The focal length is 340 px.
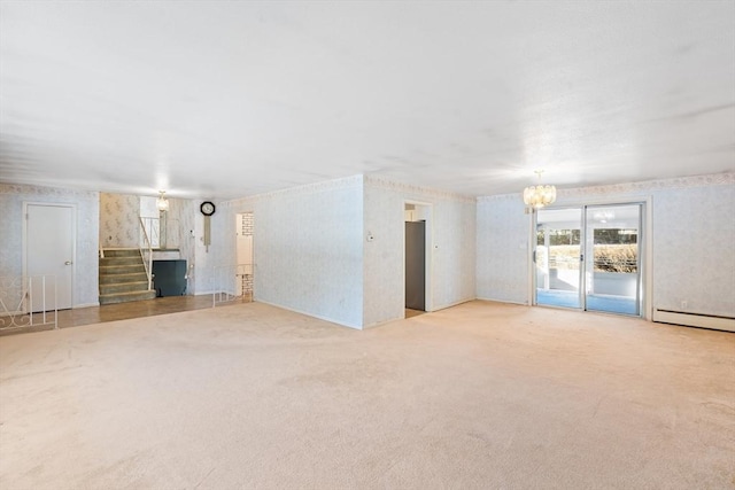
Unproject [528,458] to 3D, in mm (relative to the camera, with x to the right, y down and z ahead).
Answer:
(1041, 1379, 2178)

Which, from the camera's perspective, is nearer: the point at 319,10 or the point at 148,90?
the point at 319,10

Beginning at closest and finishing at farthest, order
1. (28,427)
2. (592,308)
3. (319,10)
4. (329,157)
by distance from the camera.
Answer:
1. (319,10)
2. (28,427)
3. (329,157)
4. (592,308)

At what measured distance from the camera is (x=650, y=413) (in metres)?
2.74

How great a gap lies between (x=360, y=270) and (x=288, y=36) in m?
3.88

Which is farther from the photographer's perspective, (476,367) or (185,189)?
(185,189)

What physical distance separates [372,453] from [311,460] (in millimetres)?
396

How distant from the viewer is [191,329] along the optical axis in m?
5.22

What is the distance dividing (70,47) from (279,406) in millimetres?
2755

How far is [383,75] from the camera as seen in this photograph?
2.13 m

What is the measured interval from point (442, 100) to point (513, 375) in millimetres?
2796

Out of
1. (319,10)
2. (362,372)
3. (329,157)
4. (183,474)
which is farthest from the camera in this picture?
(329,157)

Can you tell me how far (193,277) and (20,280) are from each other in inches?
122

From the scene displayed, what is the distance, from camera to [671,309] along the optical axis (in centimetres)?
570

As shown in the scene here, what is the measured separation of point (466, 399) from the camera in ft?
9.73

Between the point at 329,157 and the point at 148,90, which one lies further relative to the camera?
the point at 329,157

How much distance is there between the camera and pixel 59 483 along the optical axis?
6.32ft

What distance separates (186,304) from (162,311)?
738mm

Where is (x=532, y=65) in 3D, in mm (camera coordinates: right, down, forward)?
(974, -1059, 1995)

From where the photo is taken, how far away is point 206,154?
4051 millimetres

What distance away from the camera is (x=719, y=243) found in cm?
532

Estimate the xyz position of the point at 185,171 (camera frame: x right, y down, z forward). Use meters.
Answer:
(-2.72, -1.10, 5.04)

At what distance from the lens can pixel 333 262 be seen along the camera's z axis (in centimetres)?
575
